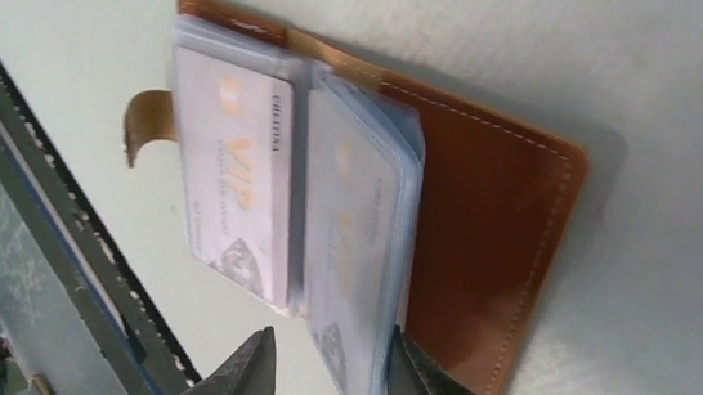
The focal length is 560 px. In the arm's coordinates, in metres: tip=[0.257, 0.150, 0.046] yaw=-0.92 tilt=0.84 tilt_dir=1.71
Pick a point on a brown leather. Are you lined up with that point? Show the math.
Brown leather: at (506, 173)
Going straight down, the gripper lands at: (356, 326)
Gap right in the picture: about 0.027 m
Gap up in the picture: about 0.047 m
Picture right, in the arm's axes = (cos(yaw), sin(yaw)) = (cos(-0.92), sin(-0.92)) = (0.606, -0.796)
Picture up, in the arm's axes = (-sin(yaw), cos(yaw)) = (0.796, 0.606)
Move = gap right * picture right + gap up * picture up = 0.027 * (0.606, -0.796) + 0.047 * (0.796, 0.606) = (0.054, 0.007) m
Target = tip + move = (0.257, 0.150) + (0.054, 0.007) = (0.311, 0.157) m
Length of the move = sqrt(0.054^2 + 0.007^2) = 0.054 m
Lined up (within 0.02 m)? 0.054 >= 0.02, so no
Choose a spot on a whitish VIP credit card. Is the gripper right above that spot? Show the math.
Whitish VIP credit card: at (233, 102)
Going straight down, the gripper lands at: (356, 326)
Gap right in the picture: about -0.064 m
Gap up in the picture: about 0.051 m
Picture right, in the arm's axes = (cos(yaw), sin(yaw)) = (cos(-0.92), sin(-0.92)) = (0.606, -0.796)
Picture up, in the arm's axes = (-sin(yaw), cos(yaw)) = (0.796, 0.606)
Move = gap right * picture right + gap up * picture up = -0.064 * (0.606, -0.796) + 0.051 * (0.796, 0.606) = (0.002, 0.082) m
Target = tip + move = (0.257, 0.150) + (0.002, 0.082) = (0.259, 0.232) m
Length of the move = sqrt(0.002^2 + 0.082^2) = 0.082 m
Lined up (within 0.02 m)? 0.082 >= 0.02, so no
